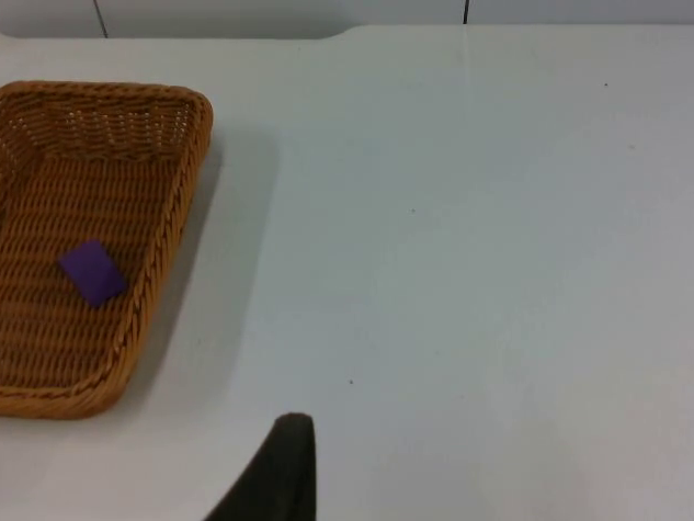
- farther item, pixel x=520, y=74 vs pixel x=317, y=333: pixel x=520, y=74
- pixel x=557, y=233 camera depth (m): 0.530
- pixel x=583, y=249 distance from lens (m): 0.518
